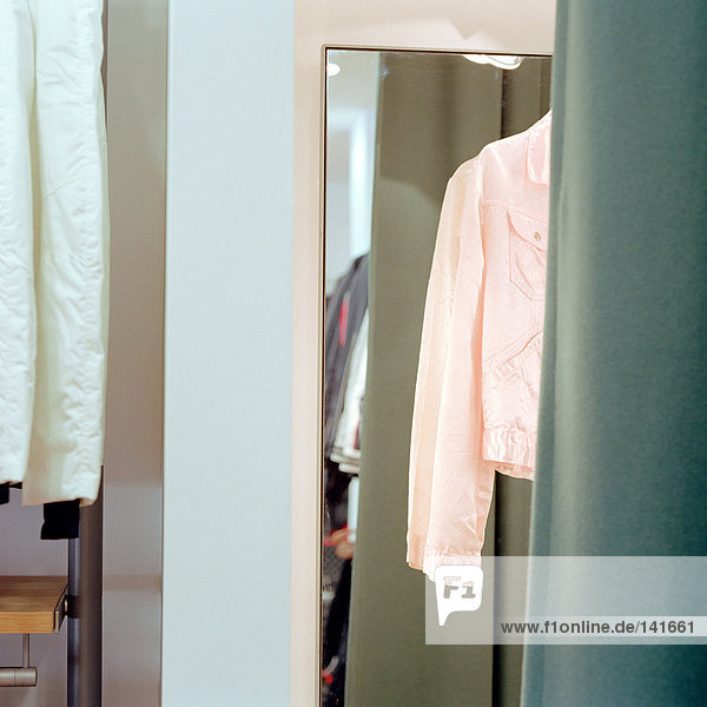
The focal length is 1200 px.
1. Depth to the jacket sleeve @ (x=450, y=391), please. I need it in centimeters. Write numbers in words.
One hundred seventy-one centimetres.
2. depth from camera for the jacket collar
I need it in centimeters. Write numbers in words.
One hundred seventy-five centimetres.
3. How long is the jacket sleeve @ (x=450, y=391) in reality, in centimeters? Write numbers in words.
Fifty-nine centimetres.
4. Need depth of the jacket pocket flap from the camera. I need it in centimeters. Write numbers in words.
One hundred seventy-three centimetres.
